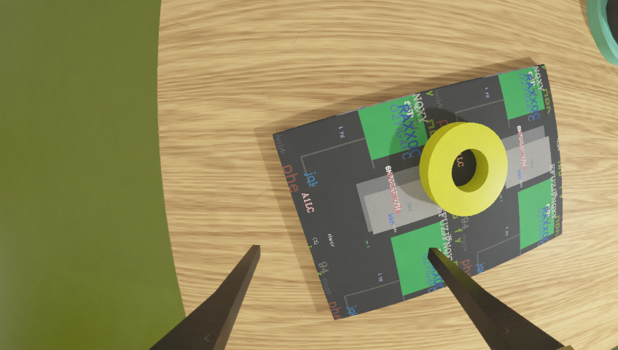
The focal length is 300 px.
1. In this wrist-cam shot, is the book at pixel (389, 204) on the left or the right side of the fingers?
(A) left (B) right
(B) right
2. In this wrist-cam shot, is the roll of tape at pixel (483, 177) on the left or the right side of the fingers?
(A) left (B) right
(B) right
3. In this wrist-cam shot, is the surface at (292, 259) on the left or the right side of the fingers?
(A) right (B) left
(B) left
